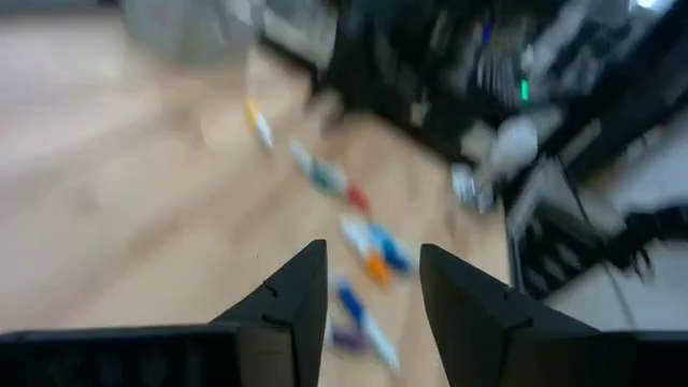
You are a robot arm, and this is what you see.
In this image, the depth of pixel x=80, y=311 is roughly 23.3 cm.
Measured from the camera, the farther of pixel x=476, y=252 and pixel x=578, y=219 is pixel x=578, y=219.
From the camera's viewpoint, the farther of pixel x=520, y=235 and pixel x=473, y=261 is pixel x=520, y=235.
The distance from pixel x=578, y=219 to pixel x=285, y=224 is 63.8 cm.
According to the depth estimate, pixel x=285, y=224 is 37.6 cm from the camera.
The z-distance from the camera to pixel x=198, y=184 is 36.1 cm.
